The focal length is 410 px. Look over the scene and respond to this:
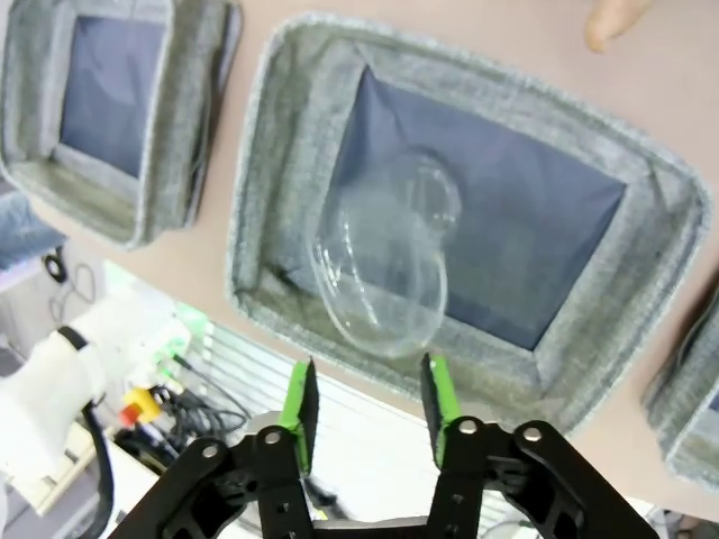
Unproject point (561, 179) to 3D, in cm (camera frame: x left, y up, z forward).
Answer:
(-14.4, 7.0, 25.8)

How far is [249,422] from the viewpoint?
2.255ft

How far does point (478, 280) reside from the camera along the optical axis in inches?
12.16

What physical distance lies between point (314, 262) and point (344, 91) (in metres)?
0.142

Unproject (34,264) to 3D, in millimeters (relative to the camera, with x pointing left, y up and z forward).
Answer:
(1975, 89, 1963)

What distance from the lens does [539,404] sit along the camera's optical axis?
0.987ft

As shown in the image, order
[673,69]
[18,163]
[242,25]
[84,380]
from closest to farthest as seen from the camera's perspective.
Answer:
[673,69] < [242,25] < [18,163] < [84,380]

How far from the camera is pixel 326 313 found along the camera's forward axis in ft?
1.121

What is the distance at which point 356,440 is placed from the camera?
63.2cm

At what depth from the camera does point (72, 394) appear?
0.432 metres

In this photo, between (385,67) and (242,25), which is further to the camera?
(242,25)

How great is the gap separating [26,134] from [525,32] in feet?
1.768

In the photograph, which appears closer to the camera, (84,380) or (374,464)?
(84,380)

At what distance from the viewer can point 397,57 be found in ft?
0.823

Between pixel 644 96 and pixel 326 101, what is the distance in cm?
23.5

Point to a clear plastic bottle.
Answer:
(382,264)

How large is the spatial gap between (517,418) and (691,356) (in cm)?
15.8

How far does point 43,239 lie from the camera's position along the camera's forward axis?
1301 millimetres
